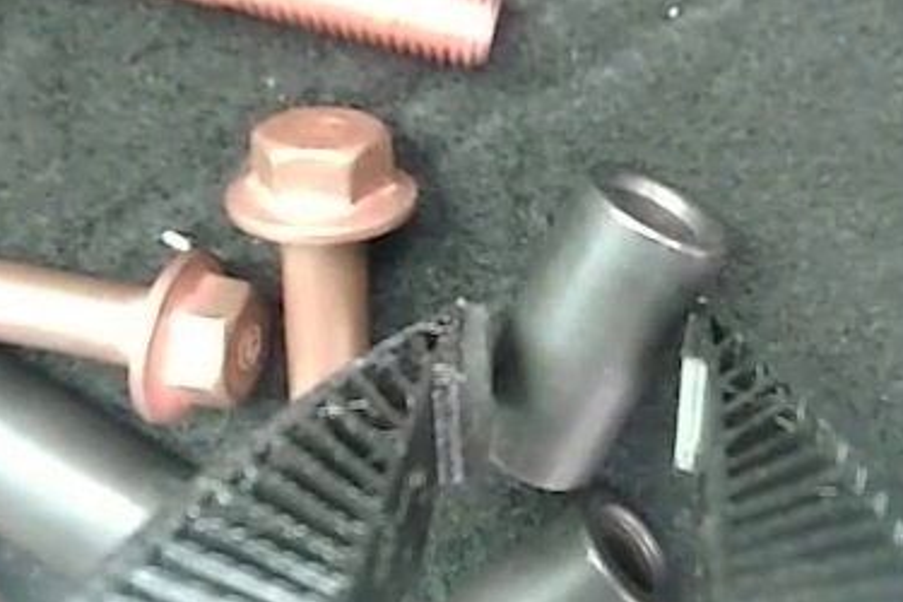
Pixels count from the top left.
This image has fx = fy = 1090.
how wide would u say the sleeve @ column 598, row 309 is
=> 0.019 meters
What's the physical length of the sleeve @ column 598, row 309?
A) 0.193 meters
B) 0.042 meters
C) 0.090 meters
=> B) 0.042 meters
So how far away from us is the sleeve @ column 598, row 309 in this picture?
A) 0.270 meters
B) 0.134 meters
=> B) 0.134 meters
